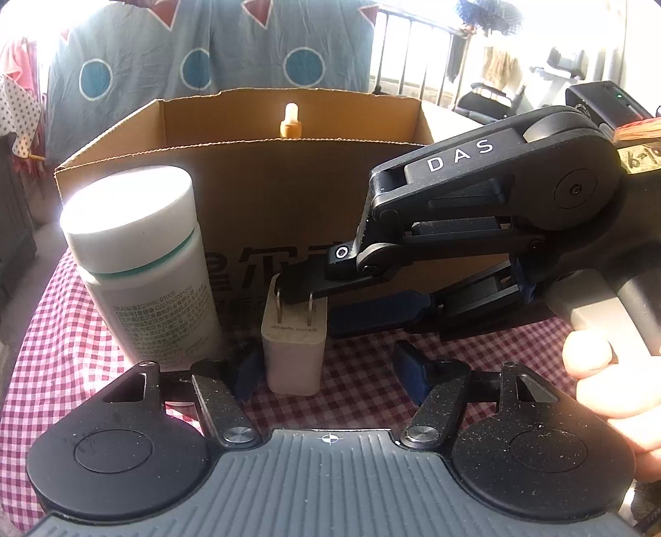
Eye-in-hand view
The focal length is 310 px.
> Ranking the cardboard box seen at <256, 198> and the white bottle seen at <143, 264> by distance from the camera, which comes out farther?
cardboard box
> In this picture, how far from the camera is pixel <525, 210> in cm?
9.0
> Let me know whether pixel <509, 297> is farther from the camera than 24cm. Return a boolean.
False
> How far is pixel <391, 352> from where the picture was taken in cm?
17.2
